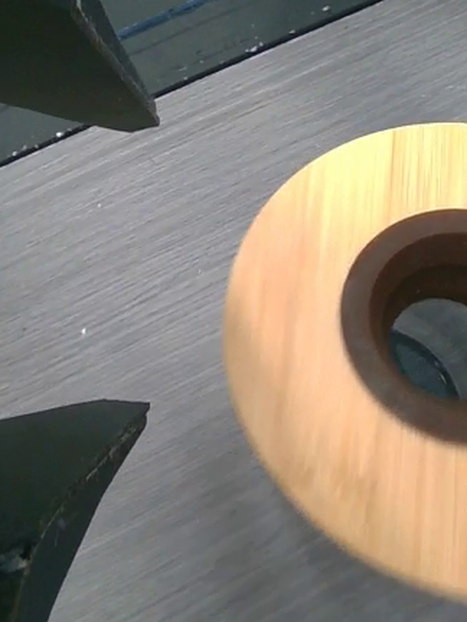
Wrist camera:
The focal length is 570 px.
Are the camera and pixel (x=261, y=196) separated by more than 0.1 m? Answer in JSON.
{"value": true}
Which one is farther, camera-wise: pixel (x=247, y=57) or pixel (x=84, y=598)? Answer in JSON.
{"value": "pixel (x=247, y=57)"}
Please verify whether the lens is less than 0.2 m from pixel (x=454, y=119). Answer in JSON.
{"value": false}
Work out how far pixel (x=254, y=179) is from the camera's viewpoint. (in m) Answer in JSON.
{"value_m": 0.323}
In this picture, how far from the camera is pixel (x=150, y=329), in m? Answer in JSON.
{"value_m": 0.295}
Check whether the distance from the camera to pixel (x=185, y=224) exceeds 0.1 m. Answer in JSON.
{"value": true}
